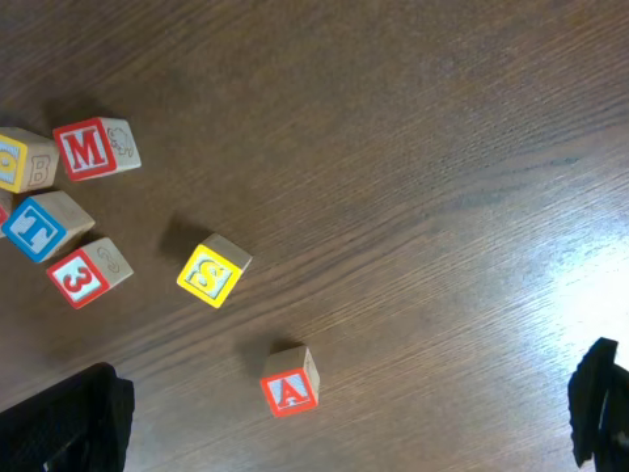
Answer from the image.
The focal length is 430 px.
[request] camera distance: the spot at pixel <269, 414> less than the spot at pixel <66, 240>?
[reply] no
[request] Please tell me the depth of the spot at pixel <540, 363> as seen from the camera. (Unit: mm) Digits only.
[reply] 292
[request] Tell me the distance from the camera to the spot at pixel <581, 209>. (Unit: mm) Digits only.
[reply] 266
